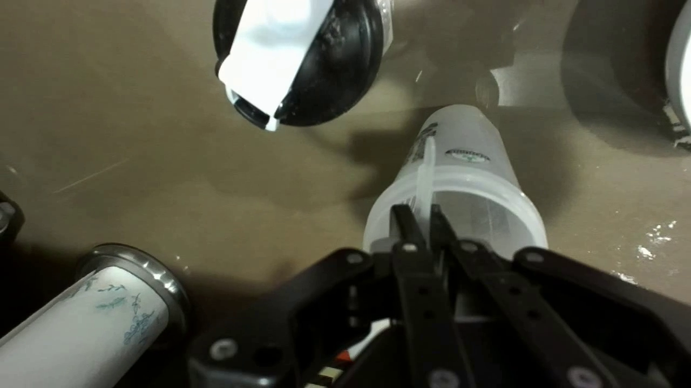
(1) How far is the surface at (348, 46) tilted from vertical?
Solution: 56 degrees.
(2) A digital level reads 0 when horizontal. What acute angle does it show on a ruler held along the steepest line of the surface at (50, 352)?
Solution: 89 degrees.
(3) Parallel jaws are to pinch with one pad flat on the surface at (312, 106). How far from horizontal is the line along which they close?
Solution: 57 degrees.
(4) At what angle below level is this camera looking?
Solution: 58 degrees.
